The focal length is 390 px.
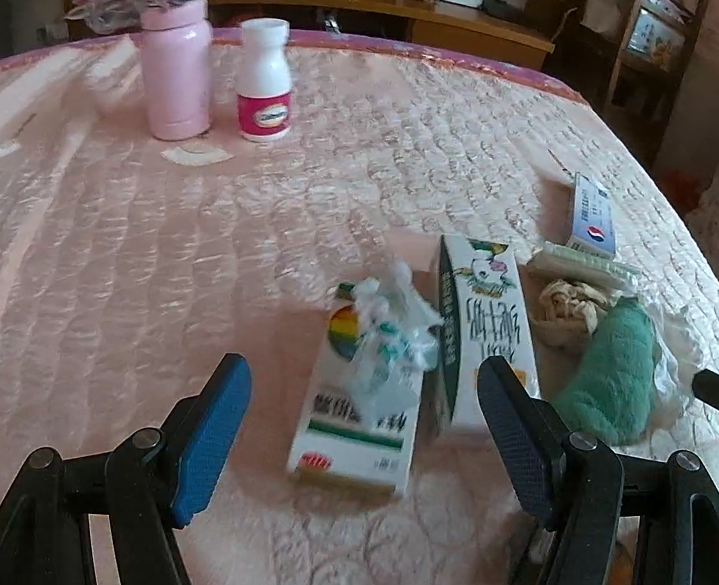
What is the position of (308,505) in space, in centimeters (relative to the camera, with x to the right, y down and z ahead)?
(-2.3, 9.8, 16.0)

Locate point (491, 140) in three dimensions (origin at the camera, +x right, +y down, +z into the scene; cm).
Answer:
(14.7, -16.6, 39.4)

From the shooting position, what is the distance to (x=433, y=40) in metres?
1.136

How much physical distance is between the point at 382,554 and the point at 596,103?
1506mm

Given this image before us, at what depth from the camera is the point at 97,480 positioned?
0.064 meters

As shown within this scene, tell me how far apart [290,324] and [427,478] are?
111mm

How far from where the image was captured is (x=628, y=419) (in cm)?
15.1

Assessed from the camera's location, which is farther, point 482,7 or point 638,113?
point 482,7

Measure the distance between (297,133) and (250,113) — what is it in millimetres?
53

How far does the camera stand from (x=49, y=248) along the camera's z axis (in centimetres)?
22.1

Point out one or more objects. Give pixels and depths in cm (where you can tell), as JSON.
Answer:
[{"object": "pink quilted table", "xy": [115, 245], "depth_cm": 23.3}, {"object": "crumpled clear wrapper", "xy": [389, 341]}, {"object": "green-and-white carton", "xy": [484, 335], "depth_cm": 18.4}, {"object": "white pill bottle", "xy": [266, 83], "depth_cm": 28.7}, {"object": "pink bottle", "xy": [175, 54], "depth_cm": 25.3}, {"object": "flat white-and-green box", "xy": [354, 424], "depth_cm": 16.1}]

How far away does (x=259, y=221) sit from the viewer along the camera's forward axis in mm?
265

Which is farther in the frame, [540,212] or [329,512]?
[540,212]

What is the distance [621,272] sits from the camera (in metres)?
0.216

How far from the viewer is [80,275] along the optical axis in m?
0.214

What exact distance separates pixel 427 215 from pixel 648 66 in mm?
1452

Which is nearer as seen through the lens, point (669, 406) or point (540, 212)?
point (669, 406)

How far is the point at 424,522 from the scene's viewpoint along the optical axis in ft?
0.527
